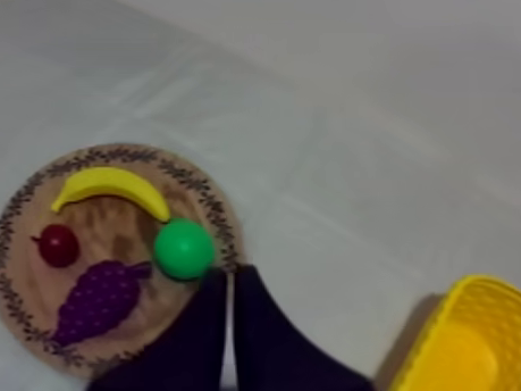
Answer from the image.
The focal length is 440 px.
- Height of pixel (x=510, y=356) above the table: 0.9 inches
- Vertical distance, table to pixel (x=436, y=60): 5.3 inches
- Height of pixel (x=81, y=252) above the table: 0.0 inches
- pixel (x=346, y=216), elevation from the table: 0.0 inches
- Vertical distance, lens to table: 18.6 inches
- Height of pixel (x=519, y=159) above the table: 2.8 inches
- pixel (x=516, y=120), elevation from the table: 4.7 inches
